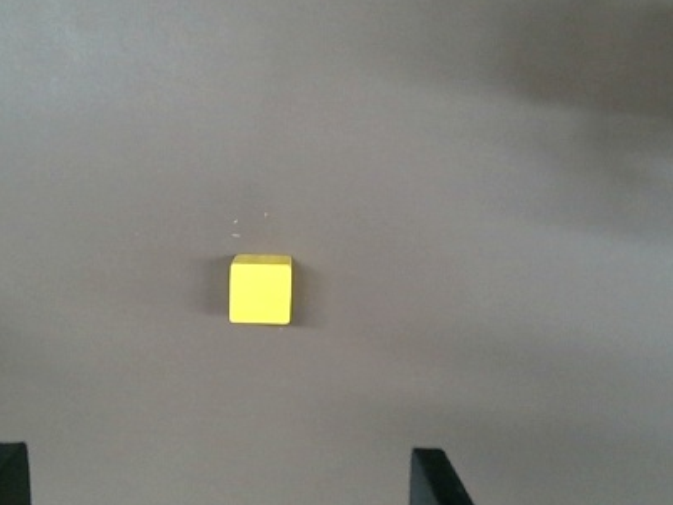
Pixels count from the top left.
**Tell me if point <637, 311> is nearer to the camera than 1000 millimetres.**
Yep.

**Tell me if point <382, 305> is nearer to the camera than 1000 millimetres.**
Yep.

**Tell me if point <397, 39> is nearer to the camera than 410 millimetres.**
Nope.

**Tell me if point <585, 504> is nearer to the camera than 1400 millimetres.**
Yep.

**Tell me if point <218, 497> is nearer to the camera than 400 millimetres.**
Nope.

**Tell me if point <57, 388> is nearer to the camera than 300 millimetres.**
Nope.

